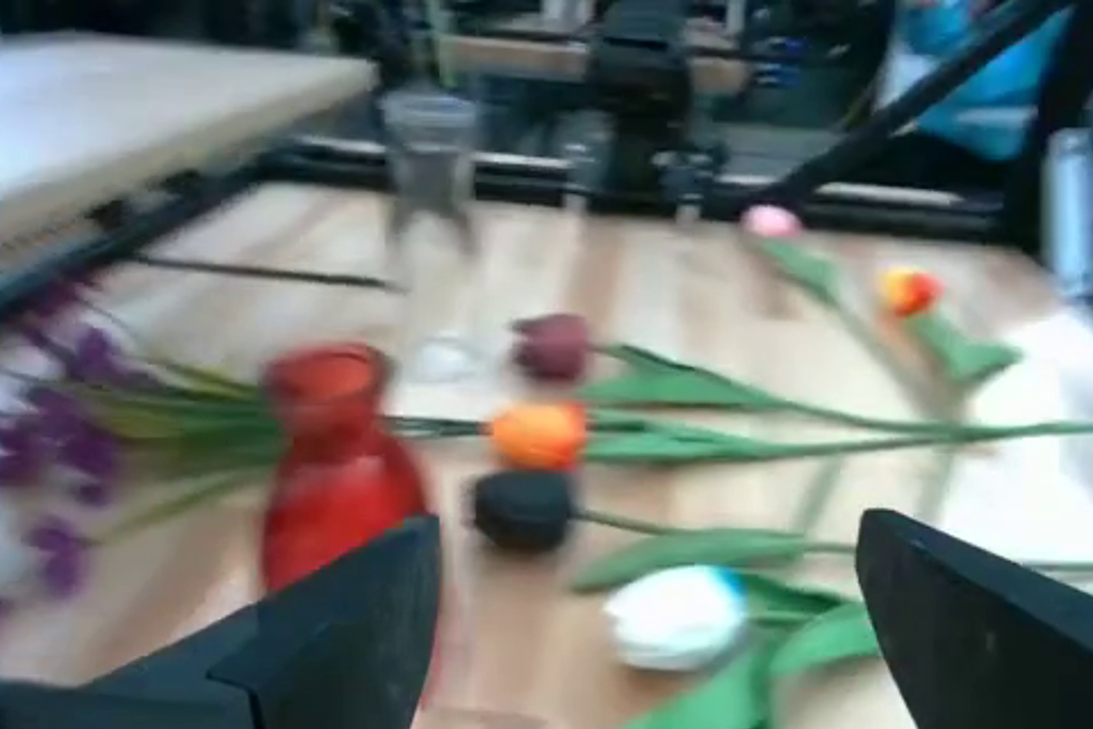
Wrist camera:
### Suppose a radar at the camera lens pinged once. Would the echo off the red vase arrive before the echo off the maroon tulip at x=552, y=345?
yes

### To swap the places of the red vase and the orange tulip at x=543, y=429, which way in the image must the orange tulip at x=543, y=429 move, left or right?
left

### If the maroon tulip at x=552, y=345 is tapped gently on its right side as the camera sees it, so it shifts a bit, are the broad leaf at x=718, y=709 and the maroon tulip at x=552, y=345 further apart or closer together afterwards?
further apart

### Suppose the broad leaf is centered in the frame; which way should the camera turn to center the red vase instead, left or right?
left

